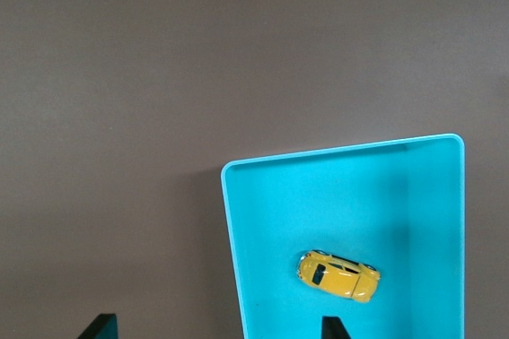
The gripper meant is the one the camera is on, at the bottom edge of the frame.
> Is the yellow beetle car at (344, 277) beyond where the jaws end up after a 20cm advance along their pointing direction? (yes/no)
Yes.
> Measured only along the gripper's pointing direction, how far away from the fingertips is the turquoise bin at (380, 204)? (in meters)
Approx. 0.285m.
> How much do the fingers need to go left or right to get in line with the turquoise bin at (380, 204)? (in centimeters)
18.7cm right.
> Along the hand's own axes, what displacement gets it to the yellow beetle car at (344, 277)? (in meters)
0.134m right, 0.068m down, 0.254m forward.
